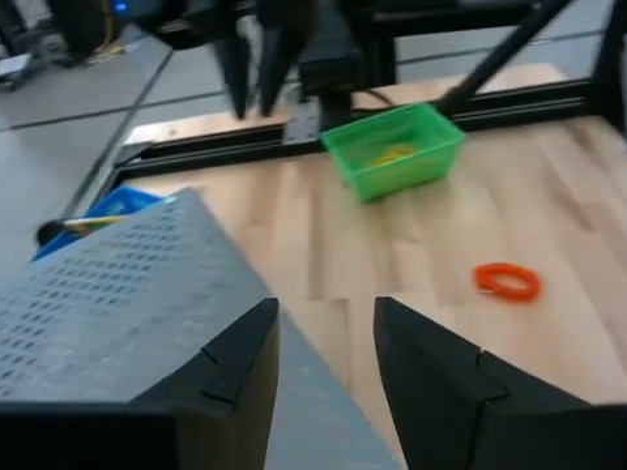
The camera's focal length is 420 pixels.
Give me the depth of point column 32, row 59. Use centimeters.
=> Approximately 417.1 centimeters
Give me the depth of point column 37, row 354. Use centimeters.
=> Approximately 26.6 centimeters
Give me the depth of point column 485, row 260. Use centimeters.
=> Approximately 44.9 centimeters
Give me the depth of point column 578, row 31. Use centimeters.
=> Approximately 275.5 centimeters
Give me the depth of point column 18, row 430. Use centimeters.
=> Approximately 3.3 centimeters
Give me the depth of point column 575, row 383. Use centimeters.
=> Approximately 34.5 centimeters
